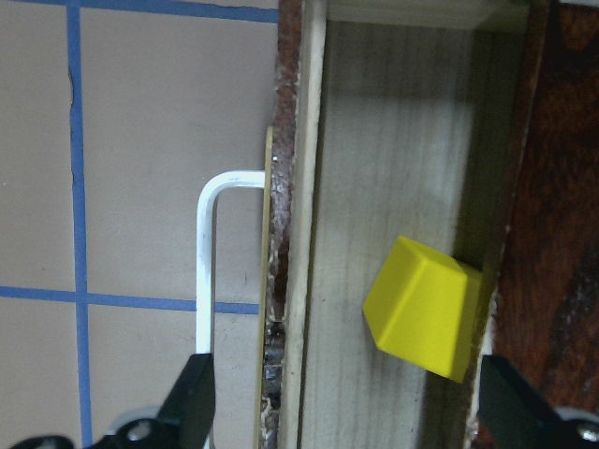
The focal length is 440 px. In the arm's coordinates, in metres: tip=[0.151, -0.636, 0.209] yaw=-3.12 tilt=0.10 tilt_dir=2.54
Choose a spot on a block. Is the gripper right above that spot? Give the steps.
Block: pixel (418, 309)
Spot straight below the gripper: (318, 253)
Error right in the image ≈ 0.041 m
Error up in the image ≈ -0.012 m
Image right, in the arm's axes = (cos(yaw), sin(yaw)) = (cos(-3.12), sin(-3.12)) = (-1.000, -0.022)
Image up, in the arm's axes = (-sin(yaw), cos(yaw)) = (0.022, -1.000)
Move = error right × image right + error up × image up = 0.041 × (-1.000, -0.022) + (-0.012) × (0.022, -1.000) = (-0.041, 0.011) m
New position = tip + move = (0.151, -0.636) + (-0.041, 0.011) = (0.110, -0.625) m
Length of the move = √((-0.041)² + 0.011²) = 0.042 m
Lined up (within 0.02 m)? 0.042 ≥ 0.02, so no
